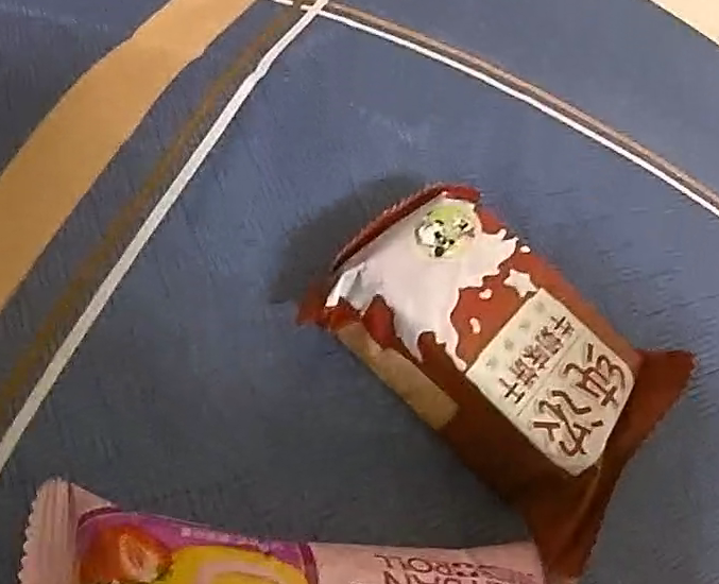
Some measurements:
1. Is the distance from the camera to the surface at (x=534, y=493) smaller than the distance from the camera to the surface at (x=201, y=49)? Format: JSON
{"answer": true}
2. Need depth of the surface at (x=577, y=71) from the camera. Use cm. Format: JSON
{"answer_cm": 23.6}
3. Does the surface at (x=121, y=434) appear closer to the camera than the surface at (x=208, y=66) in this picture? Format: JSON
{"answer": true}
4. From this vantage point, how far off is the surface at (x=345, y=62) (cm)? Format: JSON
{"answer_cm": 20.4}
